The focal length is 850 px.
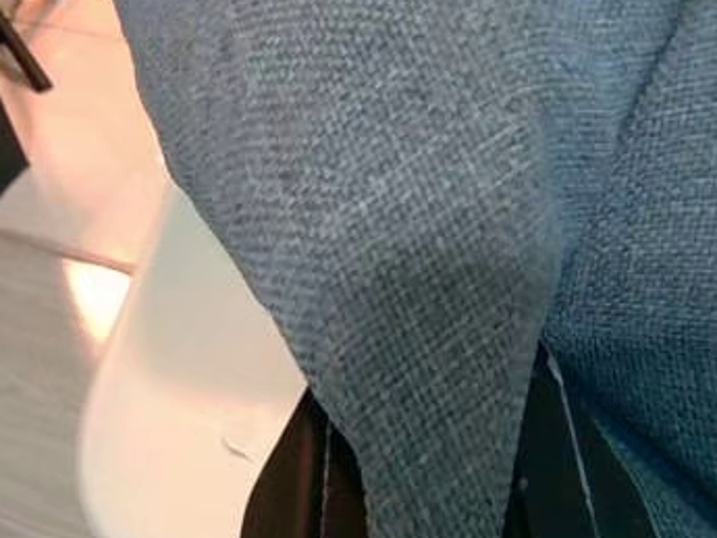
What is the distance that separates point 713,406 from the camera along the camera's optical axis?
0.296 ft

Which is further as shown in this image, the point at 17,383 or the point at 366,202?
the point at 17,383

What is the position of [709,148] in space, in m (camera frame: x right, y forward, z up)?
(0.036, 0.087, 0.013)

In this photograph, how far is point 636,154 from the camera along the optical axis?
8.9 cm

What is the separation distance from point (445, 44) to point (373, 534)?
0.140 feet

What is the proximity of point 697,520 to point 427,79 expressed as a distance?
2.14 inches

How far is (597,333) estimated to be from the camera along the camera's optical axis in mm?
93

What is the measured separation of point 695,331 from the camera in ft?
0.295

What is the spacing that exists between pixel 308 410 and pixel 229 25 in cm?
4.1

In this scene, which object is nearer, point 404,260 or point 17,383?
point 404,260

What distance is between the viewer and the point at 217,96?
0.086 meters

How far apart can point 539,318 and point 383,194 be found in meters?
0.017

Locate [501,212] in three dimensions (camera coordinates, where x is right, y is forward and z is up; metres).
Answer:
(0.012, 0.071, 0.005)

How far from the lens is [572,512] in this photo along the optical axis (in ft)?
0.222

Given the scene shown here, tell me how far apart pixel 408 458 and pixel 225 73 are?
1.68 inches

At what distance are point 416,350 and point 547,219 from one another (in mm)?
17

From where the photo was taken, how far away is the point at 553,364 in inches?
3.30

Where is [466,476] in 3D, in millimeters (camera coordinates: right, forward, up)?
(9, 68, -16)

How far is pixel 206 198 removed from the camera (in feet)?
0.274

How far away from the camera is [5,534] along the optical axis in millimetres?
889
